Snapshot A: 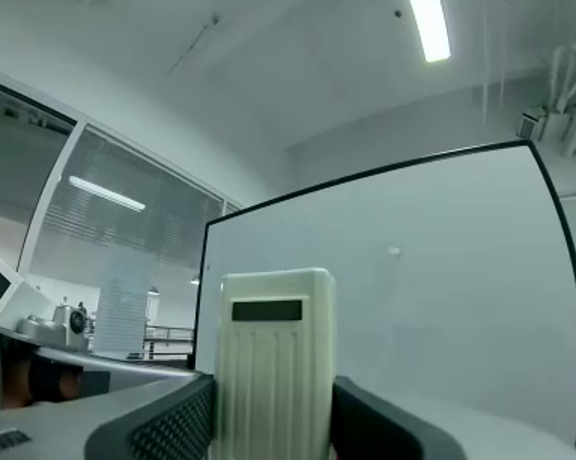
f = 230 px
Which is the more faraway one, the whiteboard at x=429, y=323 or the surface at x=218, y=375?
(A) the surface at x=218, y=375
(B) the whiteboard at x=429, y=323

(B) the whiteboard at x=429, y=323

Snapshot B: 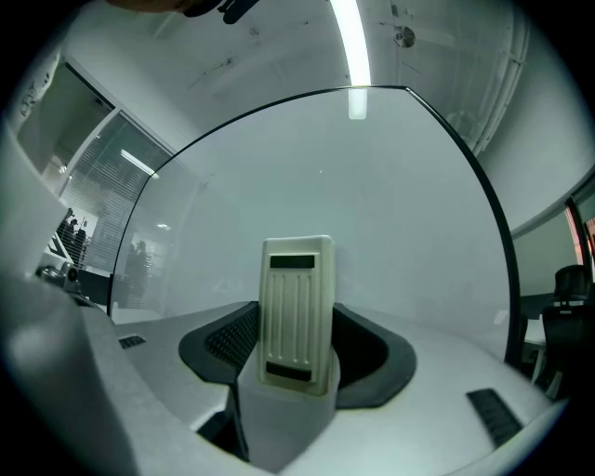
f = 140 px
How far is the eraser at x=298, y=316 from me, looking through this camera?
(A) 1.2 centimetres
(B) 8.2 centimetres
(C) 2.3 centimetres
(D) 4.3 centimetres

(B) 8.2 centimetres

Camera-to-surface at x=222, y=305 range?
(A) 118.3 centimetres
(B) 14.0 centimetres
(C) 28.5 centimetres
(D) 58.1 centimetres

(B) 14.0 centimetres

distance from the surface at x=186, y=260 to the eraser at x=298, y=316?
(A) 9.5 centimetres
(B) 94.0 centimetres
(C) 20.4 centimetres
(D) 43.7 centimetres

(C) 20.4 centimetres

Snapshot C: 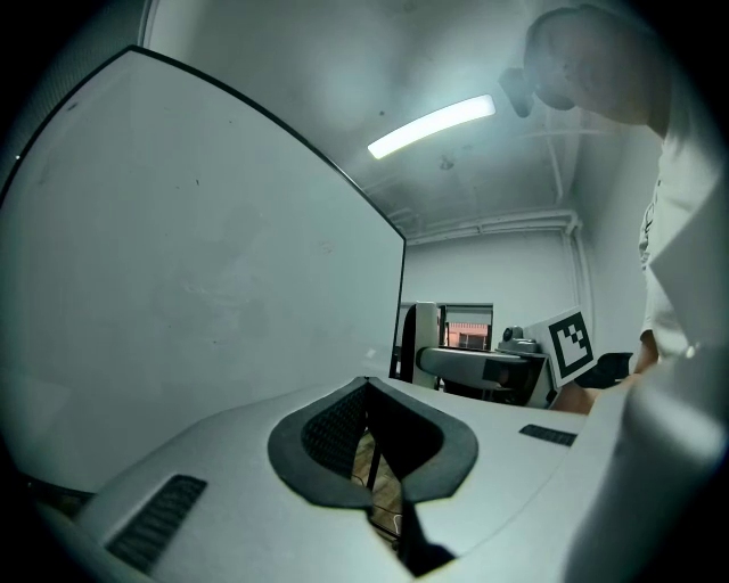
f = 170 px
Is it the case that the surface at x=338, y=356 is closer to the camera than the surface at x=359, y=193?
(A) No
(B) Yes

(B) Yes

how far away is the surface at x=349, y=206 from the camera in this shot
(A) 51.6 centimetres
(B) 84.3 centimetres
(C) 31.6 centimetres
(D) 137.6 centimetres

(A) 51.6 centimetres

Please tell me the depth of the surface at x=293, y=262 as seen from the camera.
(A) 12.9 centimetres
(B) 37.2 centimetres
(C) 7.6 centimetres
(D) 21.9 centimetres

(B) 37.2 centimetres

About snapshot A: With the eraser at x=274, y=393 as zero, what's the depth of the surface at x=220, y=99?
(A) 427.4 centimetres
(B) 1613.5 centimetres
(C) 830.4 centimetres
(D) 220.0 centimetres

(D) 220.0 centimetres

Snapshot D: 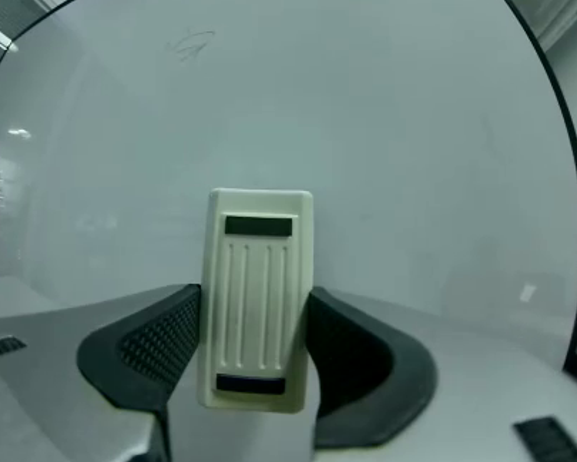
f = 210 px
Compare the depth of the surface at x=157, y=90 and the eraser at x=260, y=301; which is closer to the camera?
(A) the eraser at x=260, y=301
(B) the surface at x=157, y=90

(A) the eraser at x=260, y=301

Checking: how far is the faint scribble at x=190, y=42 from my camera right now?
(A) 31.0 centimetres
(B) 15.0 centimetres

(B) 15.0 centimetres

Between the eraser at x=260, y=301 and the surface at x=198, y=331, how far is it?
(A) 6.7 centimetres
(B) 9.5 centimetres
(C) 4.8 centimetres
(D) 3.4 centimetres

(D) 3.4 centimetres

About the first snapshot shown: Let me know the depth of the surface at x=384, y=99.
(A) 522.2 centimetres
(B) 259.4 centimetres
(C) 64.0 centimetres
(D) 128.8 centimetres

(B) 259.4 centimetres

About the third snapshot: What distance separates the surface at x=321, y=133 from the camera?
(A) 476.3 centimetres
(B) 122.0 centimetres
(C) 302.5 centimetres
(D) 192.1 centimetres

(D) 192.1 centimetres

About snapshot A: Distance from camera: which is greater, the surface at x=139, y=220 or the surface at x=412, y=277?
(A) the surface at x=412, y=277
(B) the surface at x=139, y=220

(B) the surface at x=139, y=220

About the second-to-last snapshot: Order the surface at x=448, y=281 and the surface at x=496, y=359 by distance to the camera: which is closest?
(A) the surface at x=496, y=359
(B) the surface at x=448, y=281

(A) the surface at x=496, y=359

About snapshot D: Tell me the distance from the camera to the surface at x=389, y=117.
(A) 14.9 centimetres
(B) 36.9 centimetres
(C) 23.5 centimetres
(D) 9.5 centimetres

(A) 14.9 centimetres

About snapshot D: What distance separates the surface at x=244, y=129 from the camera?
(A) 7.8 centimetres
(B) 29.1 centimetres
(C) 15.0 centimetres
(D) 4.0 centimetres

(C) 15.0 centimetres

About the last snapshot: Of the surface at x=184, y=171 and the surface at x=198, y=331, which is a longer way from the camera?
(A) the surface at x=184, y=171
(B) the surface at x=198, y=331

(A) the surface at x=184, y=171

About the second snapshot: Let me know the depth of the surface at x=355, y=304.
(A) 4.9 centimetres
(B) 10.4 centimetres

(B) 10.4 centimetres

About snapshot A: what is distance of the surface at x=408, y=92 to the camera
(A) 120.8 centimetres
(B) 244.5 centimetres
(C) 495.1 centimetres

(B) 244.5 centimetres

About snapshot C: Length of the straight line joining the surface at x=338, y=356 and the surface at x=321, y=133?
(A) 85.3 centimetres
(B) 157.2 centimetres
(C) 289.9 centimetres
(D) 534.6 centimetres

(C) 289.9 centimetres

